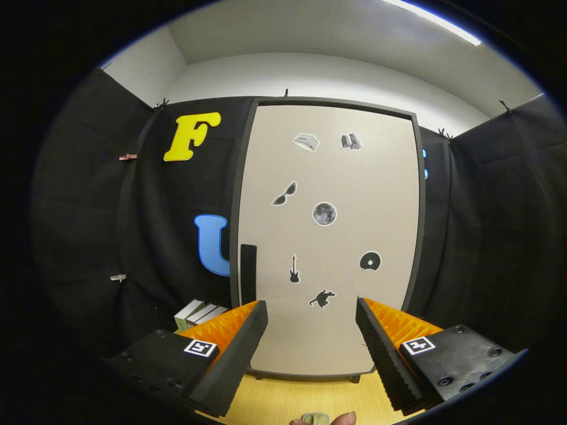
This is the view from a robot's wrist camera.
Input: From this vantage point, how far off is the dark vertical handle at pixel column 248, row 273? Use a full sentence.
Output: In camera coordinates, the dark vertical handle at pixel column 248, row 273 has a depth of 35.1 centimeters.
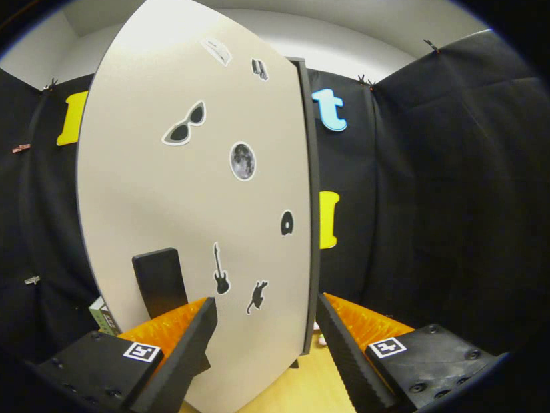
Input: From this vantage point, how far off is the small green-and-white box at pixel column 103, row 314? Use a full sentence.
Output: In camera coordinates, the small green-and-white box at pixel column 103, row 314 has a depth of 38.3 centimeters.
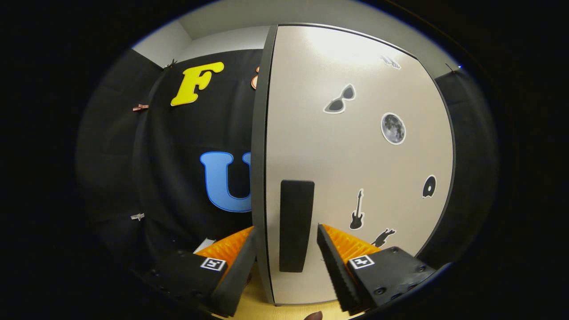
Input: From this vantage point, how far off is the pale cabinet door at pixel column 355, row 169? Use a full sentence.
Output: In camera coordinates, the pale cabinet door at pixel column 355, row 169 has a depth of 15.6 centimeters.
